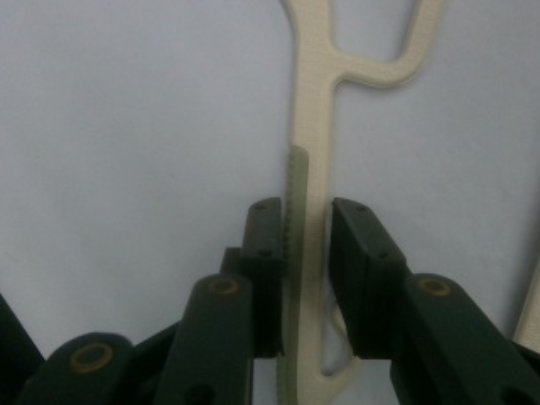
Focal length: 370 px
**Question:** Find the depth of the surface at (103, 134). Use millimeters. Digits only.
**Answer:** 113

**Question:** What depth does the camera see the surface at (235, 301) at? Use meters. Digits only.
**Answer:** 0.064

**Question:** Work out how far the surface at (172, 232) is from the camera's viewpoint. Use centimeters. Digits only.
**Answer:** 11.3

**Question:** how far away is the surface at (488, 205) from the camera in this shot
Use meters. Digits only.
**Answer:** 0.106

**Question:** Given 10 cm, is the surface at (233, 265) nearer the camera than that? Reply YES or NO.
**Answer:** YES.

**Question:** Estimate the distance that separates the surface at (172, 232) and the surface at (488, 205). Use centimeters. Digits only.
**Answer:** 9.4

